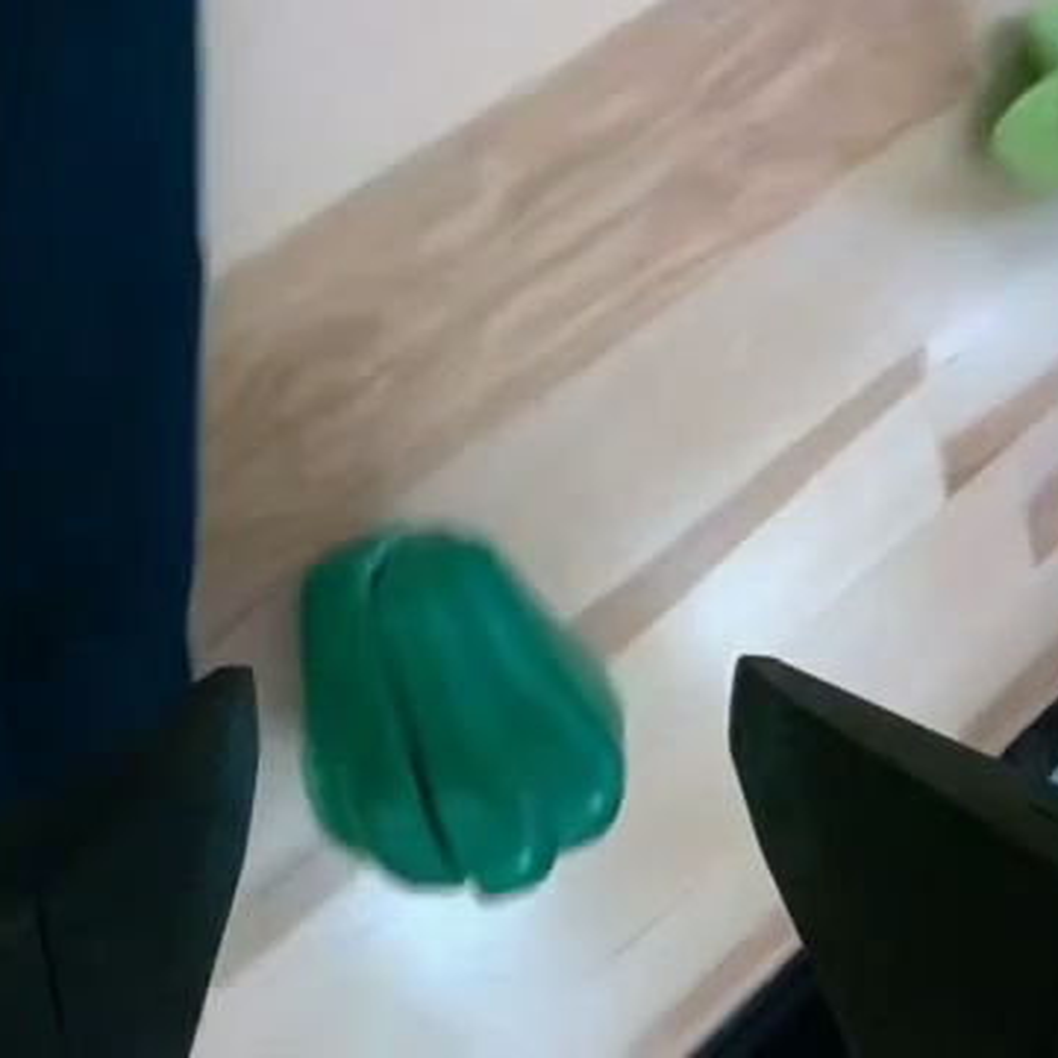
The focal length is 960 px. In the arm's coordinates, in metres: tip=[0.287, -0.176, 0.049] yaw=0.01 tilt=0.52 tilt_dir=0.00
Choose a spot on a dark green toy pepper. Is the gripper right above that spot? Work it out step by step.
Dark green toy pepper: pixel (462, 762)
Where the gripper would land: (367, 610)
Offset right in the picture ≈ 0.005 m
Offset up in the picture ≈ -0.016 m
Picture right, in the arm's axes = (cos(yaw), sin(yaw)) = (cos(0.01), sin(0.01)) = (1.000, 0.010)
Picture up, in the arm's axes = (-sin(yaw), cos(yaw)) = (-0.010, 1.000)
Move = offset right × picture right + offset up × picture up = 0.005 × (1.000, 0.010) + (-0.016) × (-0.010, 1.000) = (0.005, -0.016) m
New position = tip + move = (0.287, -0.176) + (0.005, -0.016) = (0.292, -0.192) m
Distance to move = √(0.005² + (-0.016)²) = 0.017 m
Lined up (within 0.02 m)? 0.017 < 0.02, so yes
